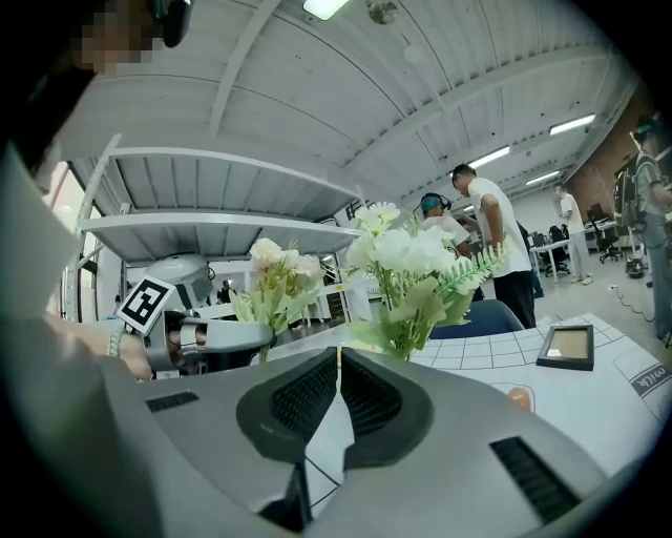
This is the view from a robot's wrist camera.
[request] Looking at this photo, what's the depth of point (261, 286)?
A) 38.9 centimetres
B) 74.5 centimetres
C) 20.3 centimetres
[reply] C) 20.3 centimetres
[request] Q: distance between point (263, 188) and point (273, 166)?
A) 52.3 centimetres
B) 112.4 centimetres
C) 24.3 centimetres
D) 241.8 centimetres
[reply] C) 24.3 centimetres
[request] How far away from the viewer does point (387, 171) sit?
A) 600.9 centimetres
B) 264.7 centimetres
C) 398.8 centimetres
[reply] B) 264.7 centimetres
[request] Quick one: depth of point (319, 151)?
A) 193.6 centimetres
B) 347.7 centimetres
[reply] A) 193.6 centimetres
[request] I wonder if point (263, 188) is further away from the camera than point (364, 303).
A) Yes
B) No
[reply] B) No
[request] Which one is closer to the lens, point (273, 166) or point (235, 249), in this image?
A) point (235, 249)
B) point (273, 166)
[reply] B) point (273, 166)
